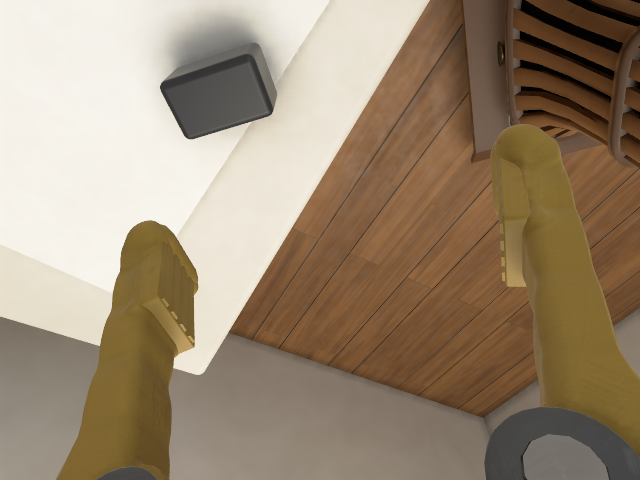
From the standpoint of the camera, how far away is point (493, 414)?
2.01 metres

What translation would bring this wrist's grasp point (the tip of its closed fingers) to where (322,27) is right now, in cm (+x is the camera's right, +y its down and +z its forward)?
(-0.1, -16.7, 20.7)

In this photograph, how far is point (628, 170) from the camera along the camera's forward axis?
1242 millimetres

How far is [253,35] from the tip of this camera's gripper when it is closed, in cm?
26.8

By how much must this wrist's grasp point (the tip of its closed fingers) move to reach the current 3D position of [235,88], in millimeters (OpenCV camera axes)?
(-68, -108, 184)

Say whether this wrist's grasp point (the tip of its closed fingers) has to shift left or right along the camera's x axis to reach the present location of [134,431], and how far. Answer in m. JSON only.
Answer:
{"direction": "left", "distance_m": 0.038}

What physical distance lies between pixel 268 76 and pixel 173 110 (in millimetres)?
82

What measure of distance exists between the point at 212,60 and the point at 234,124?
52 mm

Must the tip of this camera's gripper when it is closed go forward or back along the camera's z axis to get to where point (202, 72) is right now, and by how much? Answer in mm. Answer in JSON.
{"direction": "forward", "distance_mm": 178}

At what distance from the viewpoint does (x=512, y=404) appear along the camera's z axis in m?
1.93

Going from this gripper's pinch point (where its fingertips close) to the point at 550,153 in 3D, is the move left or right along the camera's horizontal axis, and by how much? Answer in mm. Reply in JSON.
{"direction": "right", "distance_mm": 56}

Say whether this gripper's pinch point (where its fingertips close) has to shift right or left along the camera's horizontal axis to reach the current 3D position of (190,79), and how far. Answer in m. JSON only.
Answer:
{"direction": "left", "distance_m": 0.102}

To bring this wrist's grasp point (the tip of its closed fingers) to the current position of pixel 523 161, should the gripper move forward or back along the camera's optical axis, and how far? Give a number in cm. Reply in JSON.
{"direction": "back", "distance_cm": 3.0}

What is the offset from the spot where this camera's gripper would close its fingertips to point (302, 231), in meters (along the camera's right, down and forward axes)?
(-0.061, -0.019, 1.240)

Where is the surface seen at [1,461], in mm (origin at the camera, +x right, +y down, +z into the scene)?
(-801, 557, 1040)

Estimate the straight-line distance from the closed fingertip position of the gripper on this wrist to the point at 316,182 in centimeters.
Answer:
30.1

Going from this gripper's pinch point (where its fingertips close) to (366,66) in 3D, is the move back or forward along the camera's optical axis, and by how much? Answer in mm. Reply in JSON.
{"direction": "forward", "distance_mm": 226}

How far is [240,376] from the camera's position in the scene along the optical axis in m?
1.55

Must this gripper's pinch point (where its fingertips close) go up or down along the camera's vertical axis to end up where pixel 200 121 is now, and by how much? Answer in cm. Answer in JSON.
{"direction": "up", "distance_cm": 8.7}

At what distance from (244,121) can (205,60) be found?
6.0cm
